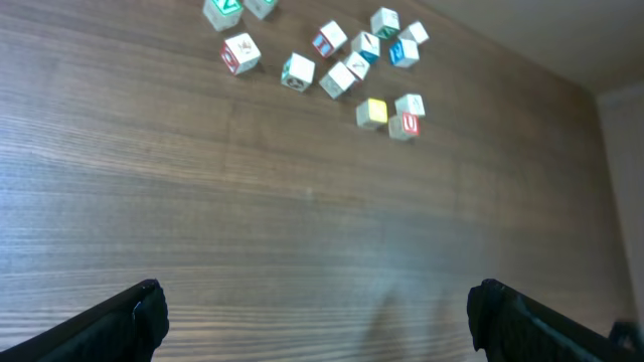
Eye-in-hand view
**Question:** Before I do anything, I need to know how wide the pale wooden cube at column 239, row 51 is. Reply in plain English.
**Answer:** The physical width of the pale wooden cube at column 239, row 51 comes out to 3.8 cm.

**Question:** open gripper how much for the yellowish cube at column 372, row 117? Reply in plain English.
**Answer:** The yellowish cube at column 372, row 117 measures 4.1 cm across.

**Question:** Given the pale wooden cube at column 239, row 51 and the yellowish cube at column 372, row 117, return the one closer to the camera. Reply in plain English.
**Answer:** From the camera's viewpoint, the closer of the pale wooden cube at column 239, row 51 and the yellowish cube at column 372, row 117 is the pale wooden cube.

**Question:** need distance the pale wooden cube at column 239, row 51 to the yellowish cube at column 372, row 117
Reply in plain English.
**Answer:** The direct distance between the pale wooden cube at column 239, row 51 and the yellowish cube at column 372, row 117 works out to 18.4 cm.

